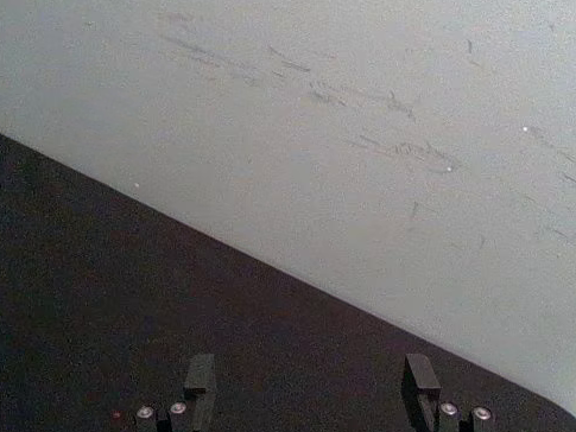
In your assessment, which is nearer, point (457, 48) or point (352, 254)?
point (457, 48)

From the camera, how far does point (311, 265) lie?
447 millimetres

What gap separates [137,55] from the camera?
0.42 meters

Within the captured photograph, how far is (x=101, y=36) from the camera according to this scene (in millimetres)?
425

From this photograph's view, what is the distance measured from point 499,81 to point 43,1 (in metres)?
0.40

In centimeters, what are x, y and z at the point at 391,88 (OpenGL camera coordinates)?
(8.2, 10.2, -37.3)

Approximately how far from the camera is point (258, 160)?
1.395 ft

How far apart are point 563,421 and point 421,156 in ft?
0.85

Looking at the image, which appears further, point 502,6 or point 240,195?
point 240,195

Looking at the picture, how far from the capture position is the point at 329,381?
346mm

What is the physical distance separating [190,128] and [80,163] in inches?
5.29

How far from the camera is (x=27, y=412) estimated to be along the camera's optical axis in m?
0.25

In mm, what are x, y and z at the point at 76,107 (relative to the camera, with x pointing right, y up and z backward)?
(-207, 107, -458)

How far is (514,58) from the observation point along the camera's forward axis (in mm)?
342

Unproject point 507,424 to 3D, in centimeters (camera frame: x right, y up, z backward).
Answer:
(17.8, -16.9, -37.3)

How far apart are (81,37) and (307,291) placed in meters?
0.31

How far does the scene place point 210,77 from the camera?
16.18 inches

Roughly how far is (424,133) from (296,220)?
137 mm

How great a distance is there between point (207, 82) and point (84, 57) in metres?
0.12

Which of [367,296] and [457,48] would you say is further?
[367,296]

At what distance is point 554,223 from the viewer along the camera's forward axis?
1.229 ft
